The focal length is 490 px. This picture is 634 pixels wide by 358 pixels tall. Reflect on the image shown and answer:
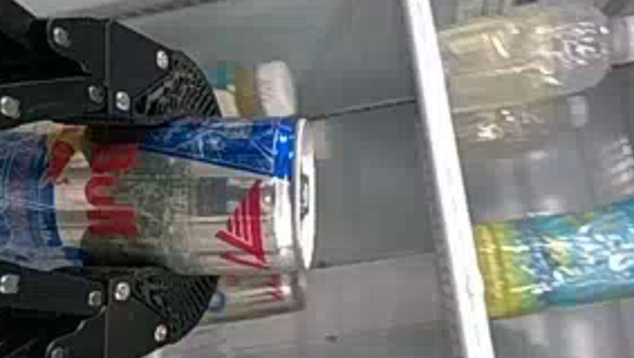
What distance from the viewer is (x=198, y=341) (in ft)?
1.862

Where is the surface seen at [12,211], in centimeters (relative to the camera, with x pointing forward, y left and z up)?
(16.2, 9.3, -1.0)

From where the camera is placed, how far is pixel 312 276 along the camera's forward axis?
0.605 metres

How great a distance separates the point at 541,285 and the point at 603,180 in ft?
1.181

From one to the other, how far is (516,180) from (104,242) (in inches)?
20.85

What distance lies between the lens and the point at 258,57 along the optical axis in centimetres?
46.4

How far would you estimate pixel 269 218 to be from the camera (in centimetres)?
15.6

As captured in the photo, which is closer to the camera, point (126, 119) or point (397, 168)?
point (126, 119)

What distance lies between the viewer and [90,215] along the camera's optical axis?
15.7 cm

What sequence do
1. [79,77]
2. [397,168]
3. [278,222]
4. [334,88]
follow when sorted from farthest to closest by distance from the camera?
[397,168], [334,88], [278,222], [79,77]

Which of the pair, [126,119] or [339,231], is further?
[339,231]

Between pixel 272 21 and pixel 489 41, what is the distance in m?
0.183

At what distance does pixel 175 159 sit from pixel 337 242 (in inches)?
18.57

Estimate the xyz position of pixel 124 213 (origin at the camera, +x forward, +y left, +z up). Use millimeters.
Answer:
(157, 58, -11)

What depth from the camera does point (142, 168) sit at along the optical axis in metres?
0.160

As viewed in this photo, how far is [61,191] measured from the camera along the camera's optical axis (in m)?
0.157

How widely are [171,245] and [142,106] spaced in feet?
0.142

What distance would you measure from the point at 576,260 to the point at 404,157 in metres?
0.347

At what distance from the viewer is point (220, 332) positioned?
0.604 metres

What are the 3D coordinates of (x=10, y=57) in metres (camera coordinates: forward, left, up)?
(0.124, 0.071, 0.028)

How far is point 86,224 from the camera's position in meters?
0.158

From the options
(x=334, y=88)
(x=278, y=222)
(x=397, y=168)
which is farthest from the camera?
(x=397, y=168)

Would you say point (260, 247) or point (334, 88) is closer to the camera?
point (260, 247)
